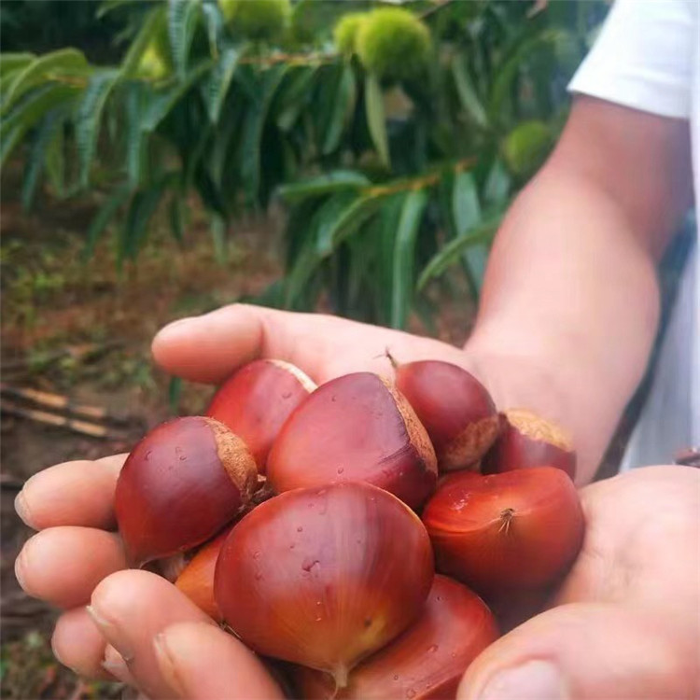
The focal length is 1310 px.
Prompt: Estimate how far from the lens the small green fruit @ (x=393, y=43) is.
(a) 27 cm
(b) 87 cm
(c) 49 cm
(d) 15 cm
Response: b

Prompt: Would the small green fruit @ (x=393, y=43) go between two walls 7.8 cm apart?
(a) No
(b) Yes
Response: b

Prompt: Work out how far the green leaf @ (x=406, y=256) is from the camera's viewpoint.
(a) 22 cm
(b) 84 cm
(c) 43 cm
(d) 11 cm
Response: b

